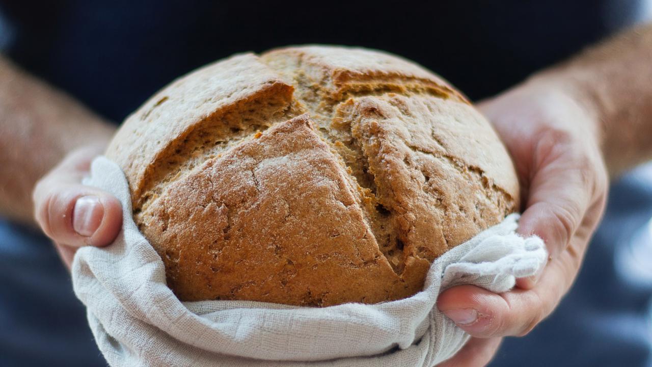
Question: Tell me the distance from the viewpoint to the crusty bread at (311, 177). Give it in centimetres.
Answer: 33.5

